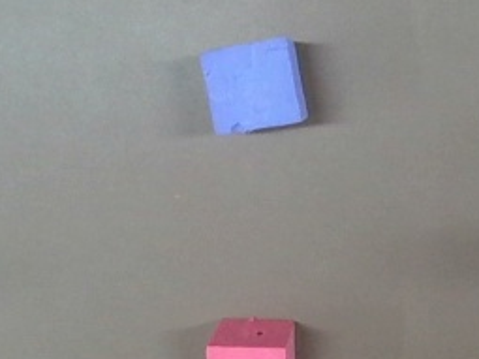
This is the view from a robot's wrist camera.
[request] How wide should I open the fingers to get around the purple-blue block seen at (254, 81) (cm)? A rough figure will do.
[reply] 6
[request] For this image, determine the depth of the purple-blue block seen at (254, 81). I need it in cm. A rough figure will do.
[reply] 50
